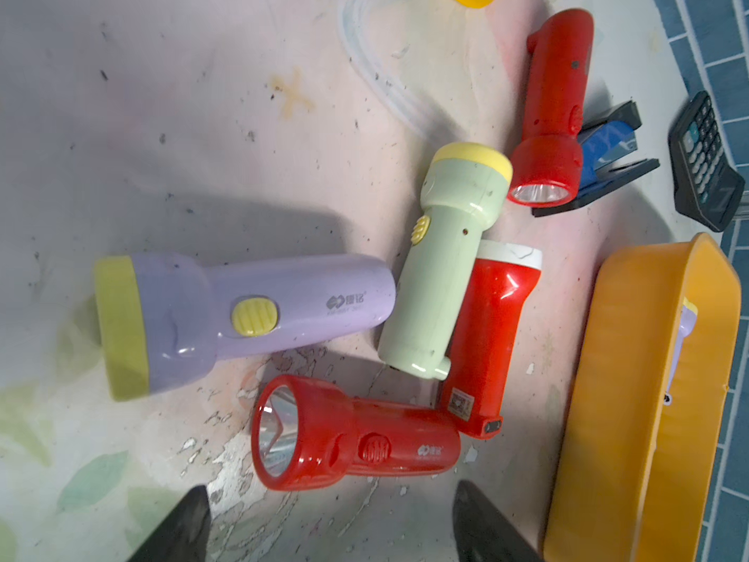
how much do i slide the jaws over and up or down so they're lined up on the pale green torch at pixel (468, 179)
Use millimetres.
72 to the right, 50 up
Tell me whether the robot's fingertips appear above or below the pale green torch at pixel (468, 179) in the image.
below
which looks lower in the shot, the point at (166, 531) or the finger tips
the point at (166, 531)
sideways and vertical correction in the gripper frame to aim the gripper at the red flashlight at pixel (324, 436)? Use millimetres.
3 to the left, 29 down
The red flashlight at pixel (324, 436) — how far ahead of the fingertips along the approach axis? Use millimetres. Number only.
41
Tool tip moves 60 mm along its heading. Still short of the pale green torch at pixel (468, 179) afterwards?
yes
